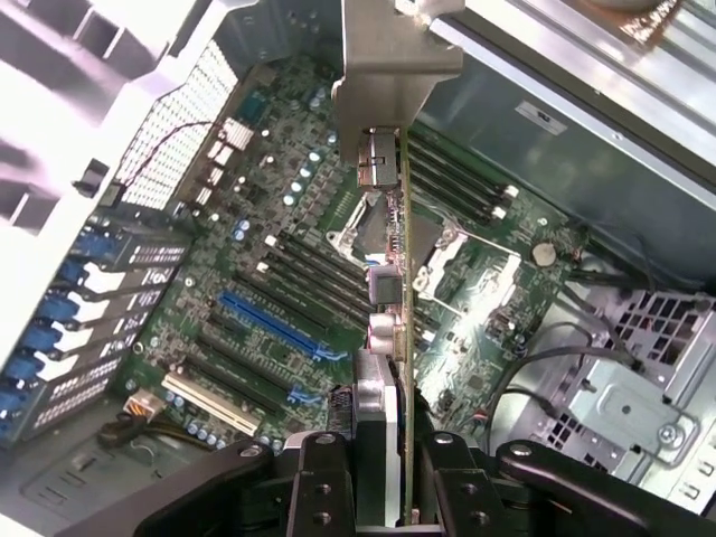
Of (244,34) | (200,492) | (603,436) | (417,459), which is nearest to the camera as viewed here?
(200,492)

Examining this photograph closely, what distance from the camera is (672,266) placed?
1.146ft

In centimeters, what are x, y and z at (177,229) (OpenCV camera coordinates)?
(-14.1, -3.4, 34.4)

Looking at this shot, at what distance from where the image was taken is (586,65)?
0.392 m

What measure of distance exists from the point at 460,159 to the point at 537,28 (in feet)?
0.498

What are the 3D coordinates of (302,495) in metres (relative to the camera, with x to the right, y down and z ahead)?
(-0.010, 0.041, 0.081)

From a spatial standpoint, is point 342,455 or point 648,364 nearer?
point 342,455

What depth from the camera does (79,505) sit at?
255 millimetres

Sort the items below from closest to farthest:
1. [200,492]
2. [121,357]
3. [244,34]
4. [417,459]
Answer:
[200,492] → [417,459] → [244,34] → [121,357]

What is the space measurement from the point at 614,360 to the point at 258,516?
0.968 ft

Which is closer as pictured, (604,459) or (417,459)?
(417,459)

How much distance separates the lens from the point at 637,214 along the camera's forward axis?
29.3 cm

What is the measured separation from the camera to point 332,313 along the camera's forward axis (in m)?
0.365

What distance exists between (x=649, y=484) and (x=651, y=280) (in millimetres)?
159

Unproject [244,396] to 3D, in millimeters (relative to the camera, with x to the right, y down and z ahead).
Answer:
(-93, 101, 361)

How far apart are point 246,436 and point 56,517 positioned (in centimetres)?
14.8

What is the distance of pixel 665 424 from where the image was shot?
0.296 m

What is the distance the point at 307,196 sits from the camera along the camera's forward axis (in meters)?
0.364

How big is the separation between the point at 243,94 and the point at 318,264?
0.477 ft

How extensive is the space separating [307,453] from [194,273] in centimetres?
29.7

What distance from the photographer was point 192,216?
1.179ft

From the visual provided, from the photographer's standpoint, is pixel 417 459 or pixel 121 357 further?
pixel 121 357

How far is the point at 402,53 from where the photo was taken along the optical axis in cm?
9.5
